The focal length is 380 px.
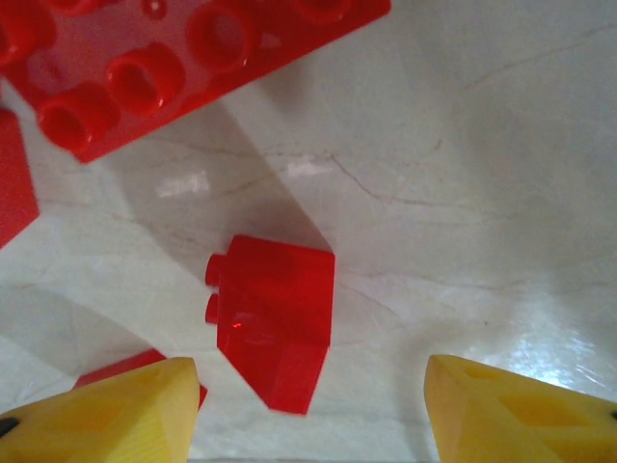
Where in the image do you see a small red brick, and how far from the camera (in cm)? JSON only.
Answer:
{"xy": [275, 323], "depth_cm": 8.8}

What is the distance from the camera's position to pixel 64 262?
0.12 meters

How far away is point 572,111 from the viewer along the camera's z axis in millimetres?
77

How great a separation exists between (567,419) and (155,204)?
0.10 meters

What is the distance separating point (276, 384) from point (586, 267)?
0.09m

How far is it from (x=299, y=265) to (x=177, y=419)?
45 millimetres

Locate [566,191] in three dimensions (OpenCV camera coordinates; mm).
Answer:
(61, -10, 88)

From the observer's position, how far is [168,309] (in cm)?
12.7

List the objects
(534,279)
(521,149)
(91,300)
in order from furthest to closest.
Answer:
(91,300) > (534,279) > (521,149)

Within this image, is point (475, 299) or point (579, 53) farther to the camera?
point (475, 299)

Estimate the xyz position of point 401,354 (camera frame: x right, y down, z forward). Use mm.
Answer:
(34, 42, 130)

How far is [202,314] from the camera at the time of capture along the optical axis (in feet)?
0.42

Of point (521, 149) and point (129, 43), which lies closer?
point (129, 43)

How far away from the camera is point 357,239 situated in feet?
0.34

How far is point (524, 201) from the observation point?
0.297ft

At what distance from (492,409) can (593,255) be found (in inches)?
2.37

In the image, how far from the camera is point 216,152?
0.09 metres

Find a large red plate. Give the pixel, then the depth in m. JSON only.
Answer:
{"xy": [193, 58], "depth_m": 0.058}

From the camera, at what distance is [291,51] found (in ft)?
0.19
